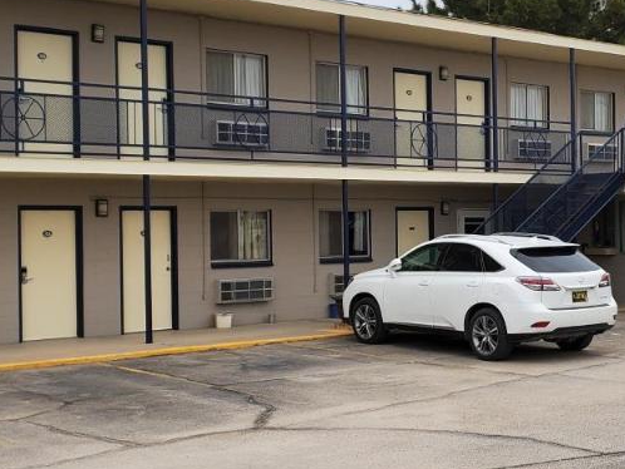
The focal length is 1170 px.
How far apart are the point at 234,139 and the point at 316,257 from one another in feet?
9.56

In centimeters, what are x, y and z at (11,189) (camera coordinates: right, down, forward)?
(-453, -69, 1854)

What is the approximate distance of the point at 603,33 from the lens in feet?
124

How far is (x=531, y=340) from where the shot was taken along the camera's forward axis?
1543 cm

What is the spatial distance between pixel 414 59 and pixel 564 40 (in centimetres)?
318

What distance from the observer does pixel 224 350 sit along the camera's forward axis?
1732 centimetres

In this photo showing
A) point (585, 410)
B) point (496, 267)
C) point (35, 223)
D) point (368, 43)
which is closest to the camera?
point (585, 410)

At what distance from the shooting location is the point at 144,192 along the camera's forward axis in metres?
17.8

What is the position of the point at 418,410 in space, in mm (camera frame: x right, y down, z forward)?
(1043, 1727, 11437)

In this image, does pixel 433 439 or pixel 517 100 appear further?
pixel 517 100

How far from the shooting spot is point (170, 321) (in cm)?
1998

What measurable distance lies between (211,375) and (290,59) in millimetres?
8655

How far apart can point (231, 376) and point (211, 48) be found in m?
8.05

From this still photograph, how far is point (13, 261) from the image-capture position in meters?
18.6

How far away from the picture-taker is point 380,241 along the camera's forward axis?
22.9m

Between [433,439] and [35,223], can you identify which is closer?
[433,439]

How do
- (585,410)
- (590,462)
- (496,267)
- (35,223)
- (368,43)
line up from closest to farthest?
(590,462) → (585,410) → (496,267) → (35,223) → (368,43)

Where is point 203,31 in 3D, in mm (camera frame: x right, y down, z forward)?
(-1859, -3532, 20635)

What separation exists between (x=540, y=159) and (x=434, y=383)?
1250cm

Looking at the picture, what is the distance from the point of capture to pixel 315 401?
40.3 ft

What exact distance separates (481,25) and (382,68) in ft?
7.27

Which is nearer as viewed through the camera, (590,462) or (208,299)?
(590,462)

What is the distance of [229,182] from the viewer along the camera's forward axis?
20.6m
